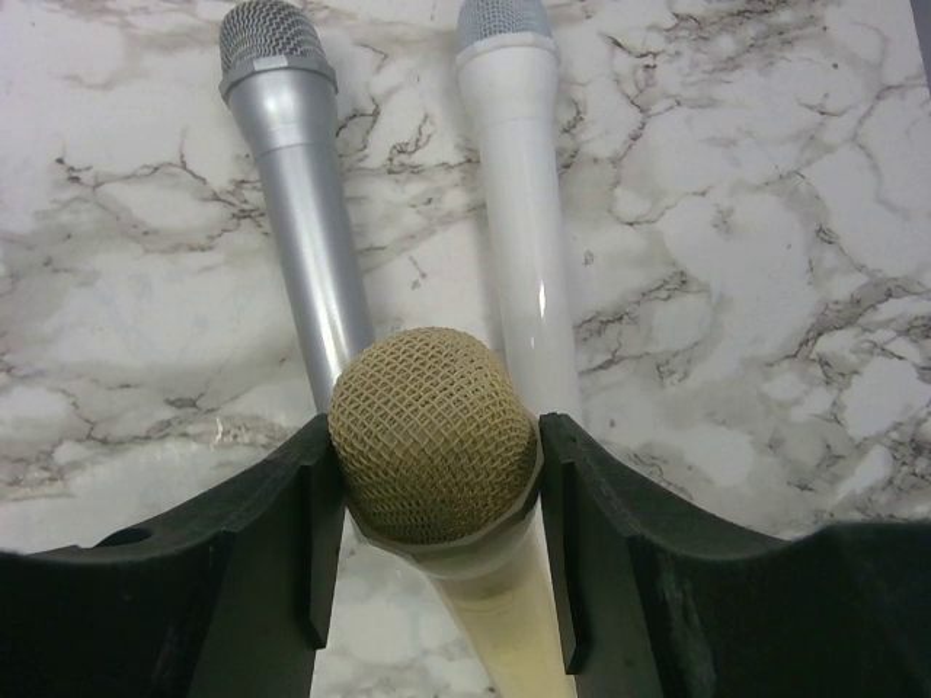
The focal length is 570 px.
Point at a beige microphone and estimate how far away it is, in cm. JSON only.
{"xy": [431, 428], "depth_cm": 11.9}
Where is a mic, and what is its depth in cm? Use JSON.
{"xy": [280, 80], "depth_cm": 22.9}
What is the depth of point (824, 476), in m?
0.304
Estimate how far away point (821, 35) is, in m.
0.315
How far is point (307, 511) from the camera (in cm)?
10.8
